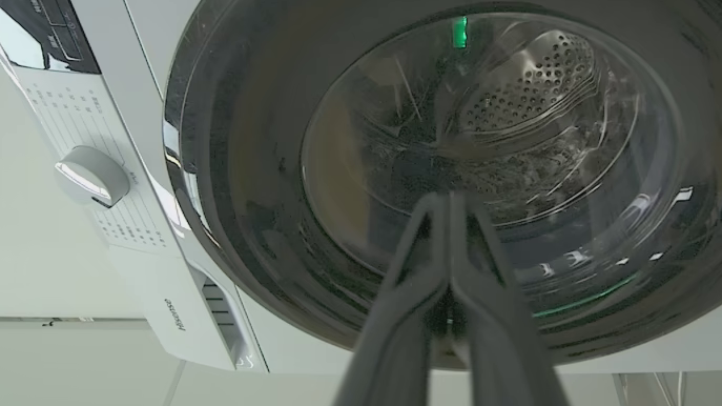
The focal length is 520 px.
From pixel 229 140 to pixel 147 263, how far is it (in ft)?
0.755

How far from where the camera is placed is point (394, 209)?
0.483m

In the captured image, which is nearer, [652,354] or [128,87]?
[128,87]

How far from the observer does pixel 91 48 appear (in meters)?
0.390

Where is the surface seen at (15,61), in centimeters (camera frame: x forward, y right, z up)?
(40.5, -25.0, 10.4)

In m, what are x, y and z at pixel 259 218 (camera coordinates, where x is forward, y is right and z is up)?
(0.428, -0.080, -0.011)

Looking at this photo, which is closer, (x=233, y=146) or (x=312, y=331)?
(x=233, y=146)

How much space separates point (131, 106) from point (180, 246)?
15.2 cm

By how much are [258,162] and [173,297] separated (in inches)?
9.74

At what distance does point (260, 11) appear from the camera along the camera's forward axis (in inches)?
11.64

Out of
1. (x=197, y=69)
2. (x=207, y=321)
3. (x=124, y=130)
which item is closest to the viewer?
(x=197, y=69)

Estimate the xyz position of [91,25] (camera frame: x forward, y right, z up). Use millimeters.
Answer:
(376, -184, 123)

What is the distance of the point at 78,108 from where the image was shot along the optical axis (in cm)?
43.5

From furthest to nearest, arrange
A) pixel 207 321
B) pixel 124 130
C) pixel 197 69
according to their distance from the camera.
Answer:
pixel 207 321 > pixel 124 130 > pixel 197 69

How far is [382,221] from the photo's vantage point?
486 mm

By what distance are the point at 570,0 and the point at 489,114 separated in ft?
0.473

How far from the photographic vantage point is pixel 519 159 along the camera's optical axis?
45.0 cm

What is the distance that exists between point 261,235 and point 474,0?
0.254m

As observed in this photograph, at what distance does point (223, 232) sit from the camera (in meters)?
0.434

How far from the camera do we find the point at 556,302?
1.623 feet

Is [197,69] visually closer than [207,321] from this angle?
Yes

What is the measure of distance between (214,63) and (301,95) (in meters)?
0.056

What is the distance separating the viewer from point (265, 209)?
425mm
